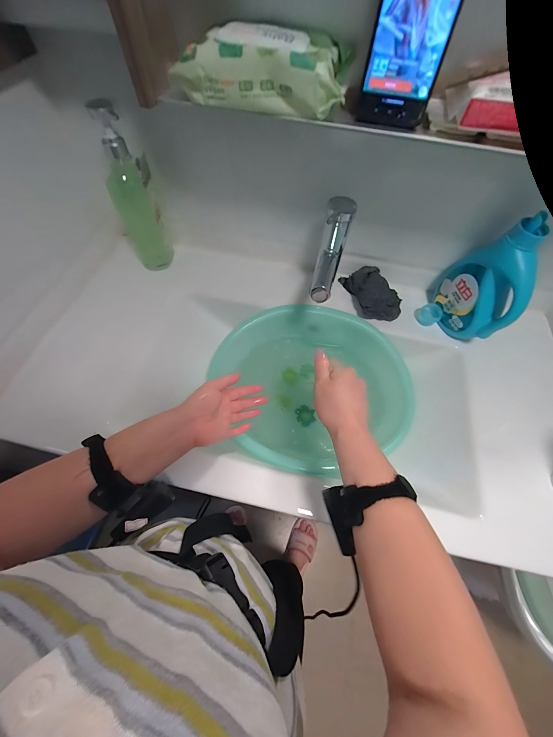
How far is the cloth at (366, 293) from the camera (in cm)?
57.1
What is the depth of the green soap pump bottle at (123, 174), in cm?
52.7
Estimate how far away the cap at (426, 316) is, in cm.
57.2
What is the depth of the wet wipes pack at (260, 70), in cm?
30.7
